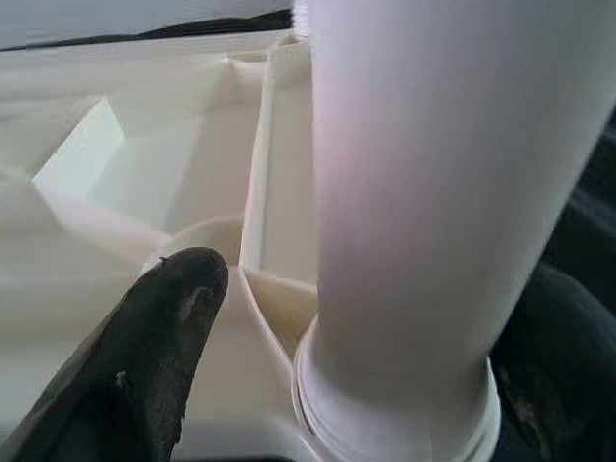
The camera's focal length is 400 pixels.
Query: in the picture how much farther away the spot at (173, 180) is than the spot at (493, 300)
Result: around 16.1 cm
Query: in the picture how much farther away the spot at (44, 210) is than the spot at (320, 329)
Result: around 12.3 cm
Query: Report the depth value at the spot at (327, 291).
Result: around 6.5 cm
Query: Depth estimate for the spot at (344, 430), please.
Result: around 7.8 cm
Query: Say how far the spot at (493, 300) is from the spot at (414, 379).
Result: around 2.0 cm
